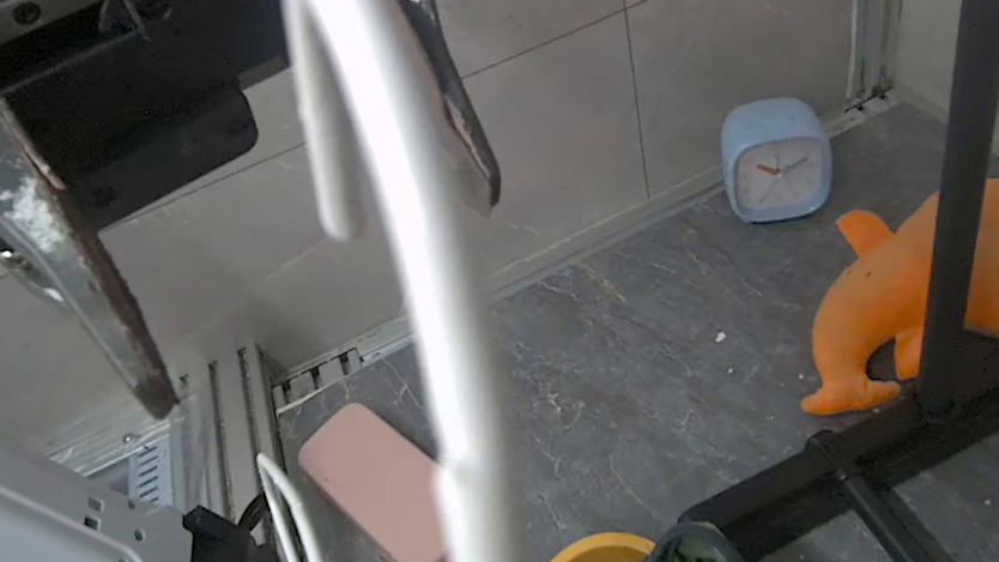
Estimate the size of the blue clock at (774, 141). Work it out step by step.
Actual span ~ 10.3 cm
Endpoints: (771, 100), (782, 219)
Span in pixels = sqrt((782 - 771)**2 + (219 - 100)**2) = 120 px
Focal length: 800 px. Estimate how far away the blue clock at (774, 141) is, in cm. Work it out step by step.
Depth = focal length * actual span / span in pixels = 800 * 10.3 / 120 = 68.7 cm
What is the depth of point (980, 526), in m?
0.515
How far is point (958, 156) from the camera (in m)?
0.425
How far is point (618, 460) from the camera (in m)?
0.613
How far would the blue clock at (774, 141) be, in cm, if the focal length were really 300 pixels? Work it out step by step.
Depth = focal length * actual span / span in pixels = 300 * 10.3 / 120 = 25.8 cm
